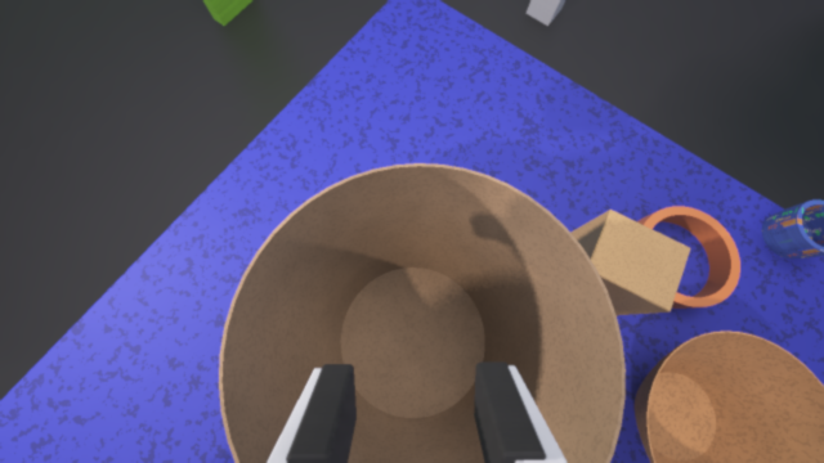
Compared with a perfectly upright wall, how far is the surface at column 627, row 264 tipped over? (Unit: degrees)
90 degrees

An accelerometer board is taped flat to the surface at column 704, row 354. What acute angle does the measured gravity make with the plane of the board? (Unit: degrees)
28 degrees

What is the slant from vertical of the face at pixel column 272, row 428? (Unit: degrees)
6 degrees

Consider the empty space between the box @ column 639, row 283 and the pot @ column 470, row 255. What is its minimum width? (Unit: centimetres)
4 centimeters

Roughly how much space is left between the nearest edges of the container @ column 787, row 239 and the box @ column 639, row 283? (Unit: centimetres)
15 centimeters

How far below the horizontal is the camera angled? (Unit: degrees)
75 degrees

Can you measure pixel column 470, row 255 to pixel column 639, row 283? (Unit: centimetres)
12 centimeters

